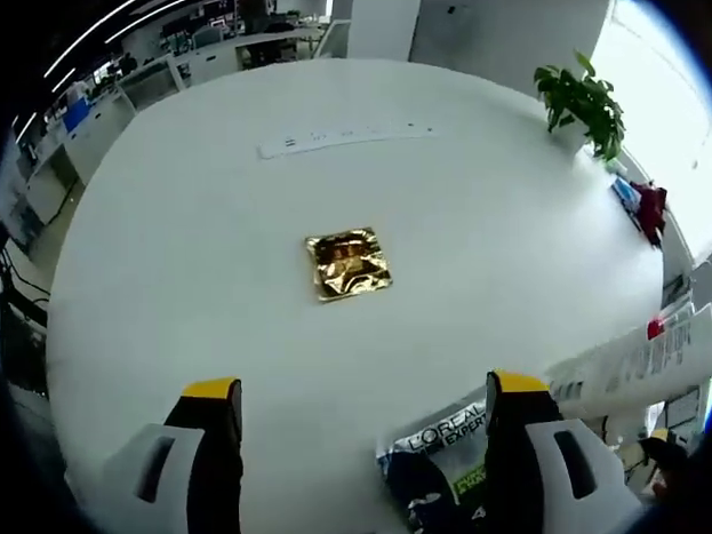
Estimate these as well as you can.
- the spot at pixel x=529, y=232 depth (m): 0.250
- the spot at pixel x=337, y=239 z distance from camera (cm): 21.8
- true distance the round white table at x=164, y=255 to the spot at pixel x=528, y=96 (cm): 160.7
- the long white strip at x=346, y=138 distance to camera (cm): 30.4
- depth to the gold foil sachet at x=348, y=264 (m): 0.205
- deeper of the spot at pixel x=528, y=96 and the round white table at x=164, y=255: spot at pixel x=528, y=96
